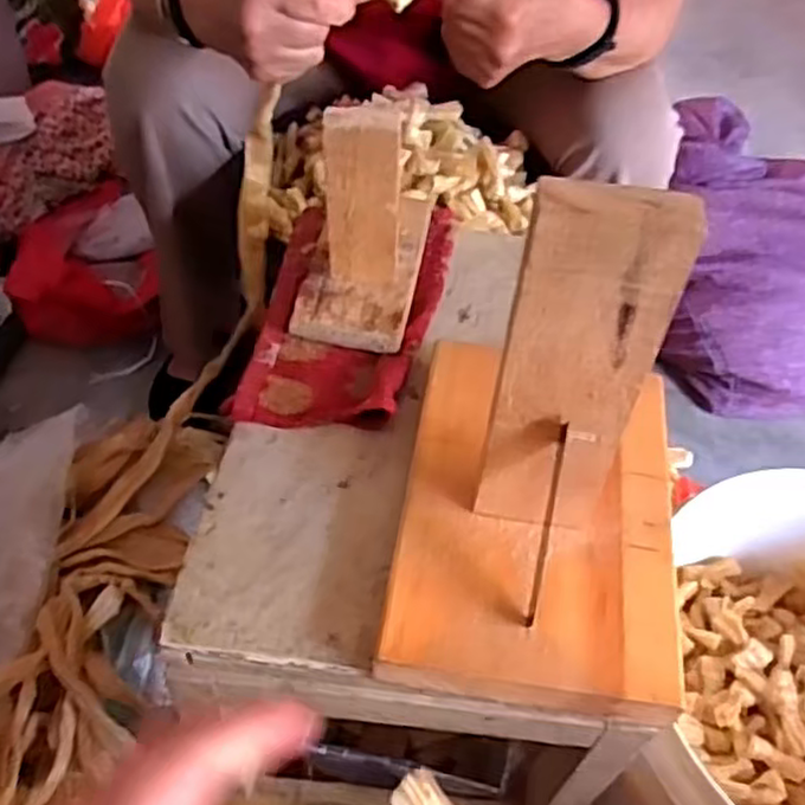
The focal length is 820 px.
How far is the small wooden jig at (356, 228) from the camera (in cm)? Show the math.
Edges: (388, 100), (348, 348)
True size: about 15.8 cm
Apparent size = sqrt((388 - 348)^2 + (348 - 100)^2) = 251 px
Distance = focal length * true size / apparent size = 820 * 15.8 / 251 = 51.6 cm
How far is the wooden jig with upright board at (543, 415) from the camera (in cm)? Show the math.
Edges: (581, 184), (525, 705)
True size: about 23.3 cm
Apparent size = sqrt((581 - 525)^2 + (705 - 184)^2) = 524 px
Distance = focal length * true size / apparent size = 820 * 23.3 / 524 = 36.5 cm
